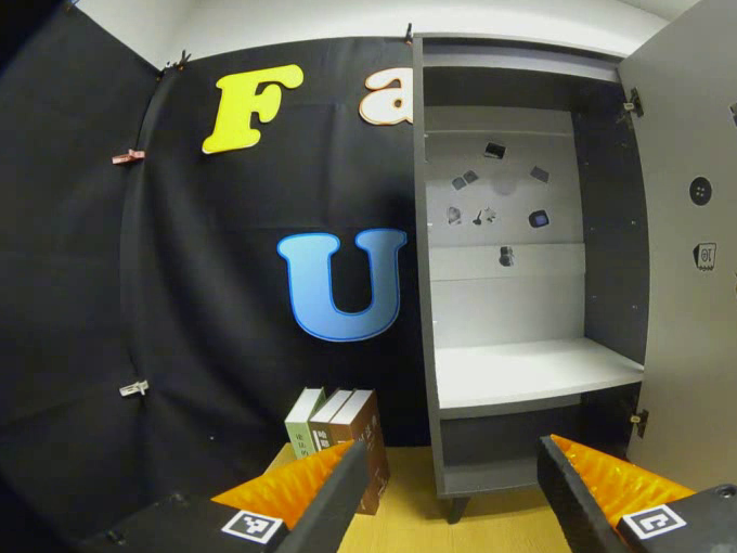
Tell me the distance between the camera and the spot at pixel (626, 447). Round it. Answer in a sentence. The distance between the lens and the spot at pixel (626, 447) is 16 in.
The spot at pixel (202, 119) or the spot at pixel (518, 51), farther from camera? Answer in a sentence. Comparing the spot at pixel (202, 119) with the spot at pixel (518, 51), the object at greater depth is the spot at pixel (202, 119).
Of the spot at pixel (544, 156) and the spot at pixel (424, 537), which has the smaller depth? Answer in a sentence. Between the spot at pixel (544, 156) and the spot at pixel (424, 537), the lens is nearest to the spot at pixel (424, 537).
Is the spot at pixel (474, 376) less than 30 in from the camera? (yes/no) Yes.
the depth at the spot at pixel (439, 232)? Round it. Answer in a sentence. The z-distance from the camera to the spot at pixel (439, 232) is 29 in.
